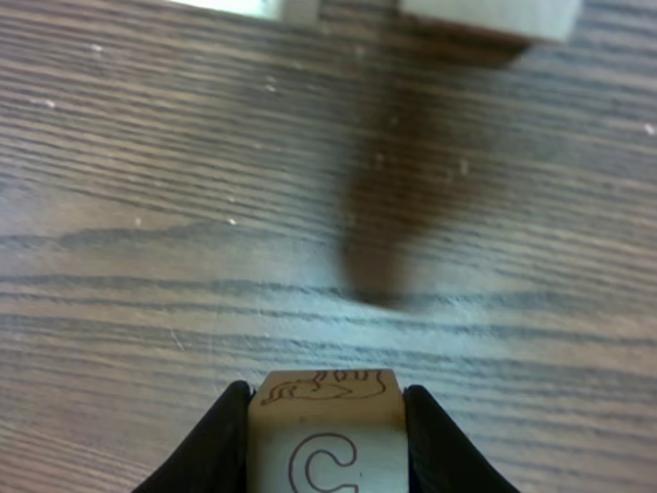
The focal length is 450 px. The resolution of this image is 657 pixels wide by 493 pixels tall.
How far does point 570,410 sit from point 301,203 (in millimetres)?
106

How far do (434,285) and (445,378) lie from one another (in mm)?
35

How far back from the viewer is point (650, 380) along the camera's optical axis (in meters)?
0.127

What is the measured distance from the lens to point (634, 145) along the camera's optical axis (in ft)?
0.340

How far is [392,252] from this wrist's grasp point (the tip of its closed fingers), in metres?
0.050

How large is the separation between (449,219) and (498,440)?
82 mm

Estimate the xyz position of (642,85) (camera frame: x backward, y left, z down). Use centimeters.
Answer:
(-9.8, -7.2, -3.7)

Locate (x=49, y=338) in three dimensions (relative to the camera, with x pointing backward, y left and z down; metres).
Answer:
(-0.178, 0.110, 0.037)

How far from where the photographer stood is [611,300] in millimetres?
120

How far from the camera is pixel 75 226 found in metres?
0.152

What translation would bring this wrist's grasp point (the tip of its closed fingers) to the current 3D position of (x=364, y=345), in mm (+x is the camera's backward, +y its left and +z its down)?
(-50, -9, -2)

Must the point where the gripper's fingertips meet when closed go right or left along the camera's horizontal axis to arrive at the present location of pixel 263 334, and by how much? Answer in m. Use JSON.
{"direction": "left", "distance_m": 0.025}

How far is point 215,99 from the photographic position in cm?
12.3

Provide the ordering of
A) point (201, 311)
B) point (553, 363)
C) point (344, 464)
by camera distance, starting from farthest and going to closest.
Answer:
point (201, 311), point (553, 363), point (344, 464)

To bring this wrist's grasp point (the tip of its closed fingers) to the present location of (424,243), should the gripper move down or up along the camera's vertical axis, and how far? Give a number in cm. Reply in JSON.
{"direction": "up", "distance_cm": 3.5}

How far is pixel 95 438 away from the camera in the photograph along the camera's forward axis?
200mm

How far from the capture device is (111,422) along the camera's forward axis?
19.2 centimetres

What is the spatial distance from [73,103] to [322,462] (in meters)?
0.123

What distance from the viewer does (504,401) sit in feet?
0.465

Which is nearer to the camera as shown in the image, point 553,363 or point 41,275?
point 553,363

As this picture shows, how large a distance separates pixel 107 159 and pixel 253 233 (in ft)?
0.167

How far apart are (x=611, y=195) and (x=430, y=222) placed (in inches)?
1.80

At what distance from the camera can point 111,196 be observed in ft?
0.472

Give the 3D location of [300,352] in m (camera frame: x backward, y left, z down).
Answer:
(-0.152, 0.009, 0.036)

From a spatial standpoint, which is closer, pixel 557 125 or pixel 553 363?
pixel 557 125

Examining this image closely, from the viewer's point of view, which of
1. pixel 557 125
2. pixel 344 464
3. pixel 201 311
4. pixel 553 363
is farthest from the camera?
pixel 201 311
